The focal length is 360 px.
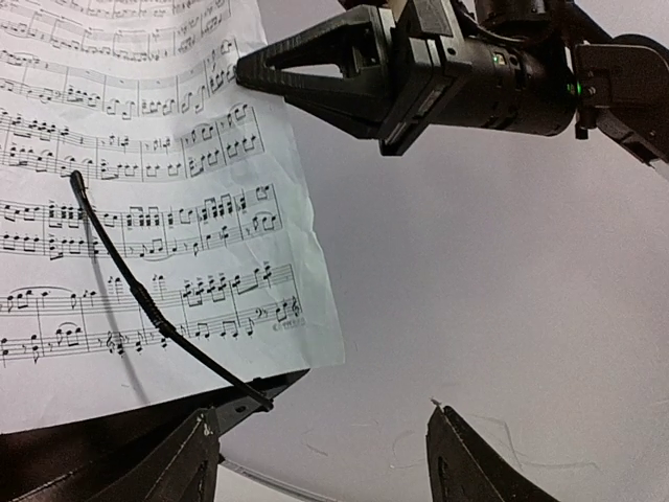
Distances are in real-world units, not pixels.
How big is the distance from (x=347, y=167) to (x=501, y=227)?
21.2 cm

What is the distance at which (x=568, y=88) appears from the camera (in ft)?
0.545

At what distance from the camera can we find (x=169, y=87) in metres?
0.160

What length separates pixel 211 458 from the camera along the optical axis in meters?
0.085

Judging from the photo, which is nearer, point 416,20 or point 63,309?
point 63,309

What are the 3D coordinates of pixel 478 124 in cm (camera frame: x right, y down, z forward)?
(8.9, -7.0, 18.7)

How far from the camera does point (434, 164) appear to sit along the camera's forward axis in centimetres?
41.0

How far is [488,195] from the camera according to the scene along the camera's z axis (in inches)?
15.05

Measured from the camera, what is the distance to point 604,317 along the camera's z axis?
0.323 metres

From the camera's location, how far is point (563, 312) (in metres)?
0.350

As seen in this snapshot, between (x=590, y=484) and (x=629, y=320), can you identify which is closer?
(x=629, y=320)

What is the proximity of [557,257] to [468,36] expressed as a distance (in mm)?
295

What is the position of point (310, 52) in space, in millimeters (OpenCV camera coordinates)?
(-7, -103, 172)

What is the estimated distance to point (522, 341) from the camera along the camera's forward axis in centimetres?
38.0

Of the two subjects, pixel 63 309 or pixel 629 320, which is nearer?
pixel 63 309

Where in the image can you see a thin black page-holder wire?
(136, 282)

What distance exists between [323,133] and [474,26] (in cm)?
33.5

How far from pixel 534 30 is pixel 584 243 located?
10.47 inches
